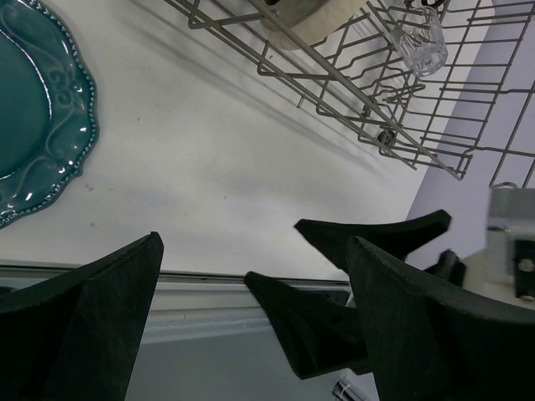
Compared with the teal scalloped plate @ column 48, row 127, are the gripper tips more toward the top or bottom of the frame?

The gripper tips are closer to the bottom edge than the teal scalloped plate @ column 48, row 127.

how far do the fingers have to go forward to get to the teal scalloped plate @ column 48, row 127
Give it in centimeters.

It's 14.1 cm.

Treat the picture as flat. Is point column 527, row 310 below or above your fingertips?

Point column 527, row 310 appears below the fingertips in the picture.

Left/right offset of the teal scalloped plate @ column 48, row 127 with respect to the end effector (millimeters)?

181 mm to the left, approximately.

